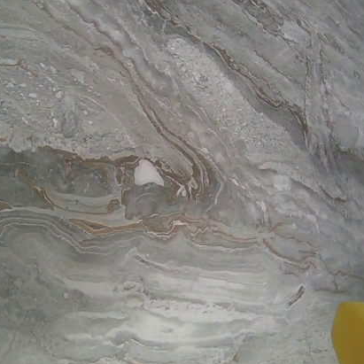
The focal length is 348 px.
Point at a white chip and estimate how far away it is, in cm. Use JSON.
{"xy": [148, 173], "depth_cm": 22.3}
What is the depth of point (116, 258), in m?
0.19
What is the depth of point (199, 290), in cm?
21.8
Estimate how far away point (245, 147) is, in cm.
28.5
